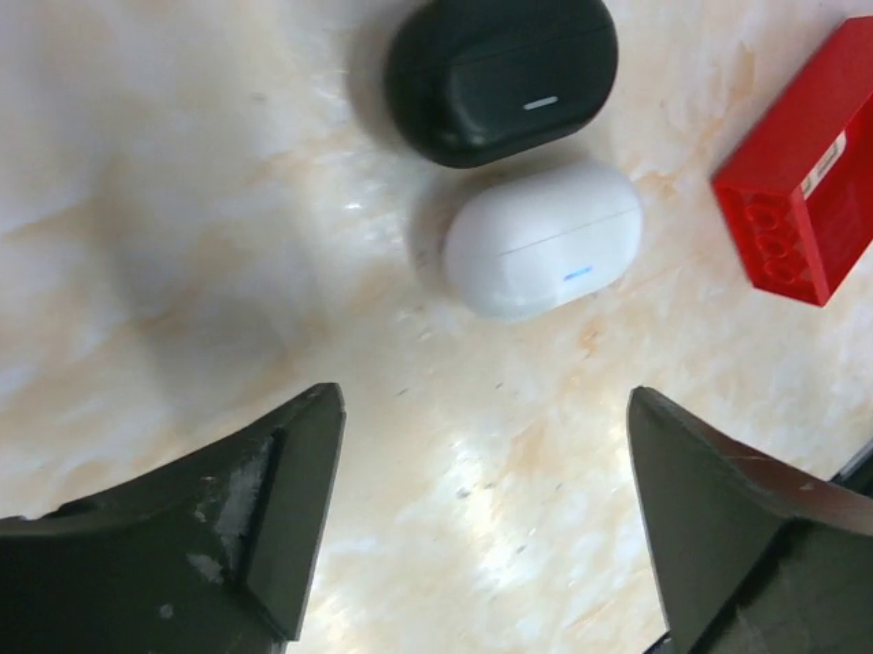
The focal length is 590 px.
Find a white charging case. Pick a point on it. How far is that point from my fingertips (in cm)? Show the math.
Where the fingertips would meet: pixel (480, 403), depth ≈ 14.9 cm
White charging case: pixel (544, 232), depth ≈ 16.0 cm
Ahead = object depth - fingertip depth = 16.0 - 14.9 = 1.1 cm
Right of the fingertips ≈ 1.8 cm
Down from the fingertips ≈ -4.5 cm
Straight-line distance = √(ahead² + right² + down²) = √(1.1² + 1.8² + (-4.5)²) = 5.0 cm
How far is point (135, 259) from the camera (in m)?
0.129
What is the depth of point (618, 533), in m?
0.268
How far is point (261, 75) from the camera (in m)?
0.131
